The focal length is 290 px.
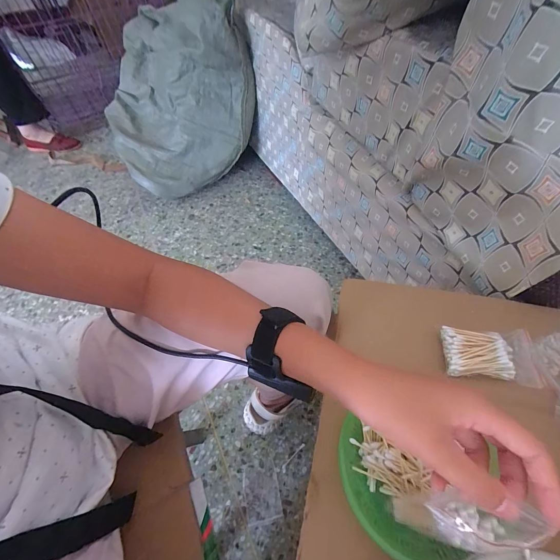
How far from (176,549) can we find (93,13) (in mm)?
2257

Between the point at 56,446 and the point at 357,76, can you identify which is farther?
the point at 357,76

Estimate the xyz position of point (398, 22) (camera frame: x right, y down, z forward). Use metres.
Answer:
(0.200, -0.427, 0.485)

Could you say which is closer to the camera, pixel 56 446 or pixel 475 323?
pixel 56 446

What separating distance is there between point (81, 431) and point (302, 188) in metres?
0.923

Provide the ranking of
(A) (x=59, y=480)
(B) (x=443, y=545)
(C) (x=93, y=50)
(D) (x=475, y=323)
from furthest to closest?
(C) (x=93, y=50) → (D) (x=475, y=323) → (A) (x=59, y=480) → (B) (x=443, y=545)

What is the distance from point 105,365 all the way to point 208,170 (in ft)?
3.387

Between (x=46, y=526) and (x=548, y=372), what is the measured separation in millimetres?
580

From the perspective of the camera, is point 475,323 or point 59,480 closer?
point 59,480

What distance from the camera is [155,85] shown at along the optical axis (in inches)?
44.08

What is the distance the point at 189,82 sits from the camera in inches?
41.96

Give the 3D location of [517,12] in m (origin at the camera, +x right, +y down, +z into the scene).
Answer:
(0.261, -0.292, 0.312)

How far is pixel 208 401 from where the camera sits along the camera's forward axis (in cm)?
78.7

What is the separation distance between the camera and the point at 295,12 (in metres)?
0.722

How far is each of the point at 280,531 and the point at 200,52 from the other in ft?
4.409

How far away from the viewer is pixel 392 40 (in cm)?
51.1

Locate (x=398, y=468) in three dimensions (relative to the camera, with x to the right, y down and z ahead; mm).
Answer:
(120, 190, 275)

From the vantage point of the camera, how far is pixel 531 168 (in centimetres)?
35.0

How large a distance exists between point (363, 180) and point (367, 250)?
200 mm

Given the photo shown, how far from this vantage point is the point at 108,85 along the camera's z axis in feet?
5.750

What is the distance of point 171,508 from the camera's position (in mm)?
397

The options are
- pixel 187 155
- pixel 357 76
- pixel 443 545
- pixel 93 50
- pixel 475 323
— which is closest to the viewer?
pixel 443 545

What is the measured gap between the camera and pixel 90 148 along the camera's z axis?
4.898 ft
